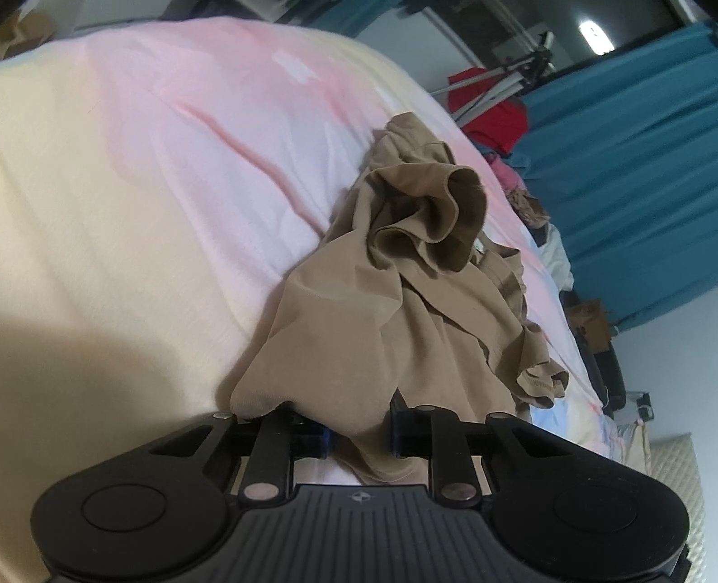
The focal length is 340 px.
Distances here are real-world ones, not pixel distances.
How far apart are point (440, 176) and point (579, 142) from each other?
1.652 m

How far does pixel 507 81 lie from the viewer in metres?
0.946

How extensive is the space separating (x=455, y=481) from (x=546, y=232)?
4.879ft

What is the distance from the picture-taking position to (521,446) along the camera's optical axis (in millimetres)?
73

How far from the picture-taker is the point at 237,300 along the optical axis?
0.155 metres

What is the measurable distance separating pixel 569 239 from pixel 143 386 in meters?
2.002

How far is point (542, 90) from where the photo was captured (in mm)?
1224

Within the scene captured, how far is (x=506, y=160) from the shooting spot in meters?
1.446

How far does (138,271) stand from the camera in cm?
12.7

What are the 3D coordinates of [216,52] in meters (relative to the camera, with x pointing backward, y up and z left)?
(-0.234, 0.222, 0.128)

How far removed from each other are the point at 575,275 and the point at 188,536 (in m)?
2.127

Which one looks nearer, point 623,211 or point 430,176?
point 430,176

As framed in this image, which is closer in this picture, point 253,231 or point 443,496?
point 443,496

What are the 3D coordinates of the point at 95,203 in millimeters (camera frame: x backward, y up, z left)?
(-123, 45, 126)

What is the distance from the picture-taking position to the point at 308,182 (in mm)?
238

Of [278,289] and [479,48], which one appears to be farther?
[479,48]

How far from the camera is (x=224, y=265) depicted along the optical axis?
0.159 meters
